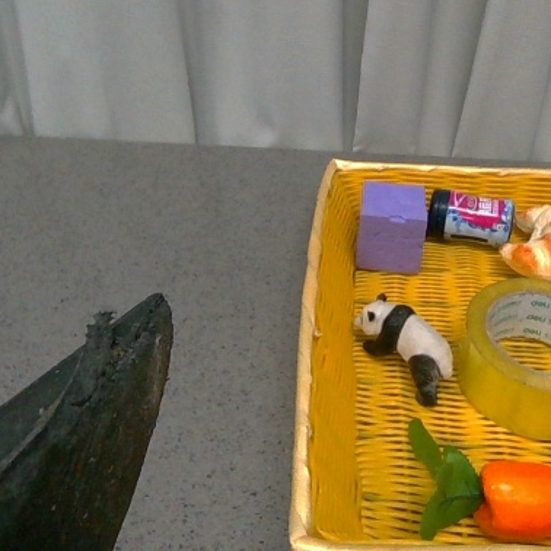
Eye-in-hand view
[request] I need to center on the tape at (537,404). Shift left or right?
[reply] right
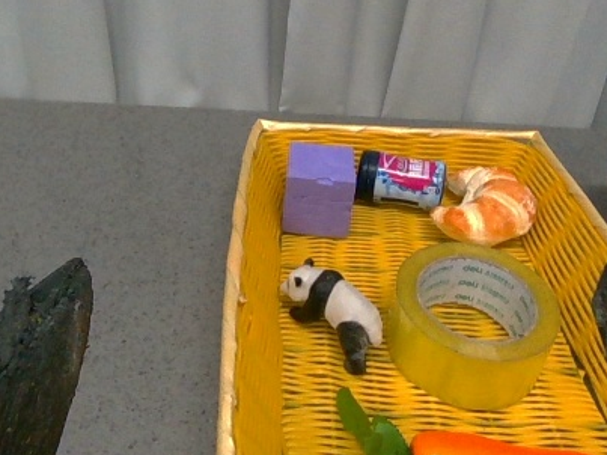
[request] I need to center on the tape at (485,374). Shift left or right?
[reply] right
